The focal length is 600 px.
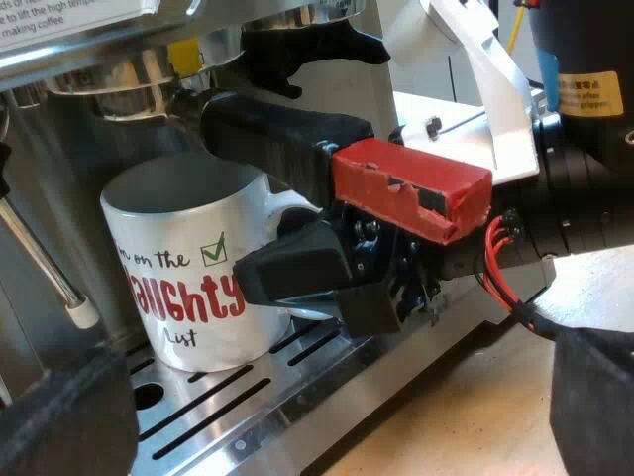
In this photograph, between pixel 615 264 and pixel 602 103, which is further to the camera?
pixel 615 264

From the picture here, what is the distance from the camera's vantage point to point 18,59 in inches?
6.89

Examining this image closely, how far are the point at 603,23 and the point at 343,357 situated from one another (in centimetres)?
19.2

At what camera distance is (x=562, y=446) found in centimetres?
11.4

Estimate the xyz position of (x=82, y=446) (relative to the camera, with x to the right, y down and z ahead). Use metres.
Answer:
(-0.040, 0.032, 0.100)

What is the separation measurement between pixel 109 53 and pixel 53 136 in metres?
0.119

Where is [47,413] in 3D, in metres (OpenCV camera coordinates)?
(-0.042, 0.024, 0.092)

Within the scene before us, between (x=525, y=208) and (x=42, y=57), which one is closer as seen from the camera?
(x=42, y=57)

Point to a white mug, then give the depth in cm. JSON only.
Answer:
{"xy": [188, 268], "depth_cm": 28.0}

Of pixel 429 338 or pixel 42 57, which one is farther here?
pixel 429 338

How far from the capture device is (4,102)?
258mm

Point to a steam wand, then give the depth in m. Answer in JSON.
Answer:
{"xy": [51, 268], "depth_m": 0.306}

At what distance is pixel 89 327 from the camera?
33.5cm

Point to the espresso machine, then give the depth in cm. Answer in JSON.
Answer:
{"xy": [119, 59], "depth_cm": 20.5}

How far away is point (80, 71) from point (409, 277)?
0.450 ft

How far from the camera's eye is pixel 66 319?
0.328m

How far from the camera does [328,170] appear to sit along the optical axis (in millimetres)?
185

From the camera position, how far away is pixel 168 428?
0.936 ft

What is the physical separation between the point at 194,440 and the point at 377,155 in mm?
169

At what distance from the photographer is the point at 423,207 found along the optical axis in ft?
0.531
